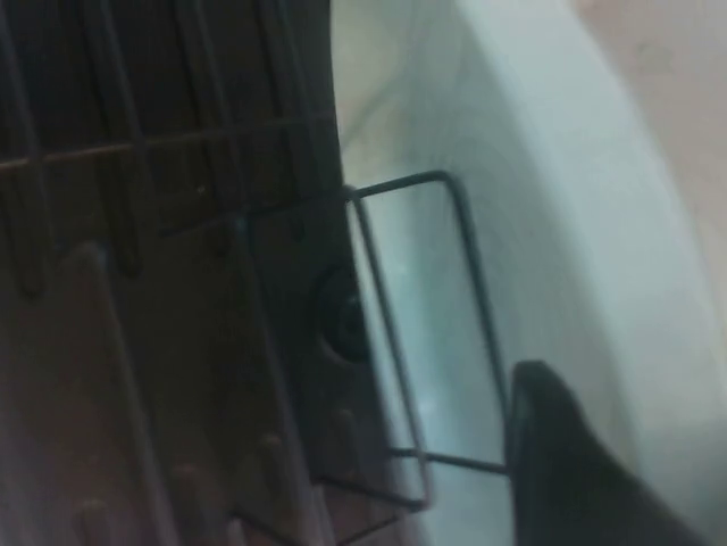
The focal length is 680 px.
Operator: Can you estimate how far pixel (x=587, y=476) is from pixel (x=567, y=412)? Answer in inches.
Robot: 0.7 inches
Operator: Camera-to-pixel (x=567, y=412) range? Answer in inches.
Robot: 3.7 inches
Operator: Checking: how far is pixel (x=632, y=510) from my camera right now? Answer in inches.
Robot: 2.8 inches
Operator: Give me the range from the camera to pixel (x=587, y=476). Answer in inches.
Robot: 3.1 inches
